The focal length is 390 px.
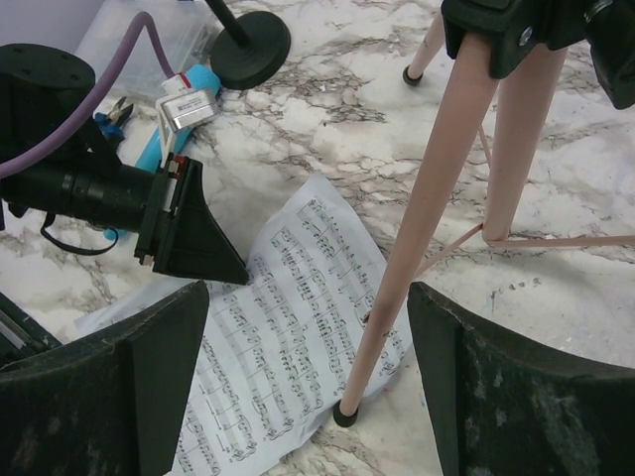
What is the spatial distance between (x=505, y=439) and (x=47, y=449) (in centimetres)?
8.0

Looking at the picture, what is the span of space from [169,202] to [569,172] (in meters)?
0.335

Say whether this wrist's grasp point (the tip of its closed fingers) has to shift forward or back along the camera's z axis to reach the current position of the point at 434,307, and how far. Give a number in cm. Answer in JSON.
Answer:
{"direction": "back", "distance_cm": 3.5}

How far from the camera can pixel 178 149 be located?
472 millimetres

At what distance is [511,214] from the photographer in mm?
247

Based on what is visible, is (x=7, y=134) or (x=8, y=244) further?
(x=8, y=244)

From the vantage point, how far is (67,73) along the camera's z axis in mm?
263

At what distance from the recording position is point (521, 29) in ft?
0.296

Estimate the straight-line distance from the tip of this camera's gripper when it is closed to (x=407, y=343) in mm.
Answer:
207

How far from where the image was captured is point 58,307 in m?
0.481

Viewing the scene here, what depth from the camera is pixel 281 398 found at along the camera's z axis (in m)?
0.348

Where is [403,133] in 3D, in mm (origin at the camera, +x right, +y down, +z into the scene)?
(83, -107, 388)

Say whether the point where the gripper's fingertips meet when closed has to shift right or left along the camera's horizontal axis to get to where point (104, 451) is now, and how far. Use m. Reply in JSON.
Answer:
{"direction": "left", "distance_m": 0.039}

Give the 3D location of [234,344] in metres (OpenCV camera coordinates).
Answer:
(-0.084, 0.102, 0.382)

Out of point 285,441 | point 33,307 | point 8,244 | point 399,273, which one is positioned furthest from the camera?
point 8,244

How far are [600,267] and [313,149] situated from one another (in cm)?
28.2

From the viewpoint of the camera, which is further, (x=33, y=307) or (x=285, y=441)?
(x=33, y=307)

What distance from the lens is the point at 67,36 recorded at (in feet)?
2.091

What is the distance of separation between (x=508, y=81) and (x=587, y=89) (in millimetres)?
273

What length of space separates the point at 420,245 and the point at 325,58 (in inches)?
14.50

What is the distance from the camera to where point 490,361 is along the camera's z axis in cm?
7.6

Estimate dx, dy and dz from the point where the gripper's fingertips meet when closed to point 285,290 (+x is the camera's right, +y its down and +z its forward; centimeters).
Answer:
(-2.9, 2.8, 23.0)

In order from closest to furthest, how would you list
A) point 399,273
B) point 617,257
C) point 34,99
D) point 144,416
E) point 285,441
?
1. point 144,416
2. point 399,273
3. point 34,99
4. point 617,257
5. point 285,441

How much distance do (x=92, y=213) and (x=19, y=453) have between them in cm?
29.0

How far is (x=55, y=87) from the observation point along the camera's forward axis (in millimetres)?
248

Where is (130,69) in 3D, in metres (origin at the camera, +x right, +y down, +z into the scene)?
(-0.251, -0.225, 0.507)
